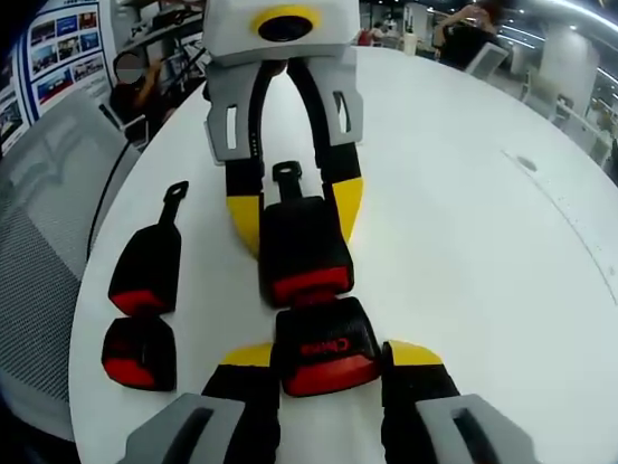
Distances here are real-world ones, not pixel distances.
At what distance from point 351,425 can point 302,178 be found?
0.21m

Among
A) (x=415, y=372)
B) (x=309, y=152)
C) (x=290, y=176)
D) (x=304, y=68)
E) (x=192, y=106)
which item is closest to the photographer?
(x=415, y=372)

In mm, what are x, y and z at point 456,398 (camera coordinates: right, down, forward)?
(46, 52, 49)

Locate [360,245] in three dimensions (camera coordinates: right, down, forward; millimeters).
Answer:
(38, 10, 171)

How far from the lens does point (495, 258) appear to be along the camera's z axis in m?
0.15

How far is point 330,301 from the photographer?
0.408ft

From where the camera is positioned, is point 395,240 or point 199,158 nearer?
point 395,240

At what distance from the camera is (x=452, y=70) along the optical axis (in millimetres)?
779

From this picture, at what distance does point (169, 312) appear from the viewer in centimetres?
14.5

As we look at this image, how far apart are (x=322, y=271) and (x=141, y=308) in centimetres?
13.1

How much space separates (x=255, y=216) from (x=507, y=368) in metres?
0.20

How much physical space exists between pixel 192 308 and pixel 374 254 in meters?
0.14

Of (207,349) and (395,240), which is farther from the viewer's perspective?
(395,240)

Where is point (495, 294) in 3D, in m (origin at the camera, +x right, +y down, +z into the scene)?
(0.137, 0.045, 0.130)

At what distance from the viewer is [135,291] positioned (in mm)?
125

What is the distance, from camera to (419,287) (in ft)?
0.47

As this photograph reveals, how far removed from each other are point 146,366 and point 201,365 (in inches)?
1.45

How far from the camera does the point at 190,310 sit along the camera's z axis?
0.480 ft

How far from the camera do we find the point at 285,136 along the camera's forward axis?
0.967 ft

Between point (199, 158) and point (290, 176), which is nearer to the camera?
point (290, 176)

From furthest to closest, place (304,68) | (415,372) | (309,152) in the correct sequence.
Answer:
(309,152), (304,68), (415,372)

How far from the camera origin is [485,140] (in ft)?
0.93

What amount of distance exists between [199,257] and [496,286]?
0.23 meters
